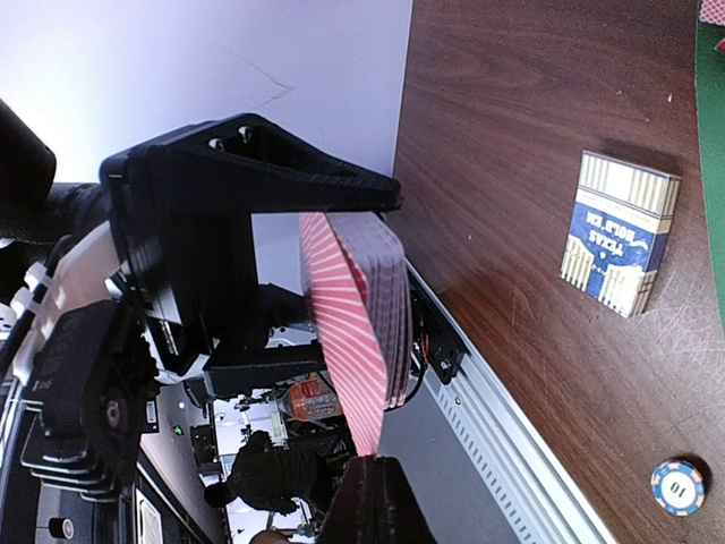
Can you tell me whether the surface at <62, 262> or the surface at <571, 279> is closer to the camera? Answer in JSON.

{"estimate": "surface at <62, 262>"}

What's the depth of the surface at <654, 69> in this frame? Give it in cm. Answer in JSON.

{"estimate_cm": 16.5}

If I'm looking through this camera, how far away is the surface at <97, 500>? Give it in cm. Answer in JSON.

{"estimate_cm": 6.9}

